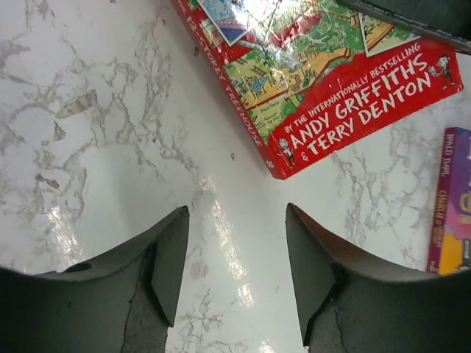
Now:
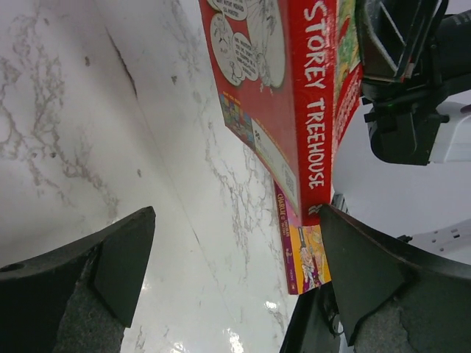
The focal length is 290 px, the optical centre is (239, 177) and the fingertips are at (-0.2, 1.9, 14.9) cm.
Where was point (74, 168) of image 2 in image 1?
[170, 151]
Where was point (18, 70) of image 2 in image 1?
[136, 72]
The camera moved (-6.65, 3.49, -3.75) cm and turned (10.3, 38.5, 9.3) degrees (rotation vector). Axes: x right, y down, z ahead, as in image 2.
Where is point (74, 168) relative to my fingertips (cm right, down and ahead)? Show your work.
Same point in image 1: (170, 151)
Lens distortion: small
Corrected for the turn = (170, 151) rotated by (-10.3, -38.5, -9.3) degrees = (-132, 247)
Parallax in x = -132 - 74 = -206 px
Pixels from centre = -132 - 239 = -371 px
Depth = (focal length * move right - pixels from centre * move ahead) / parallax = (290 * (-6.65) - (-371) * (-3.75)) / (-206) = (-1928.5 - 1391.25) / (-206) = -3319.75 / (-206) = 16.1 cm
Right of the camera = (x - centre x) * depth / focal length = (74 - 239) * 16.1 / 290 = -9.2 cm
Down from the camera = (y - centre y) * depth / focal length = (168 - 177) * 16.1 / 290 = -0.5 cm
Offset = (right, down, depth) - fingertips = (-9.2, -0.5, 16.1) - (-0.2, 1.9, 14.9) = (-9.0, -2.4, 1.2) cm
Between the fingers? no
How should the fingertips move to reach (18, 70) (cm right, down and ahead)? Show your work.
Same point in image 1: (136, 72)
Lens distortion: small
Corrected for the turn = (136, 72) rotated by (-10.3, -38.5, -9.3) degrees = (-232, 126)
Parallax in x = -232 - 18 = -250 px
Pixels from centre = -232 - 239 = -471 px
Depth = (focal length * move right - pixels from centre * move ahead) / parallax = (290 * (-6.65) - (-471) * (-3.75)) / (-250) = (-1928.5 - 1766.25) / (-250) = -3694.75 / (-250) = 14.8 cm
Right of the camera ~ -11.5 cm
Down from the camera ~ -5.5 cm
Offset = (right, down, depth) - fingertips = (-11.5, -5.5, 14.8) - (-0.2, 1.9, 14.9) = (-11.3, -7.4, -0.1) cm
Between the fingers? no
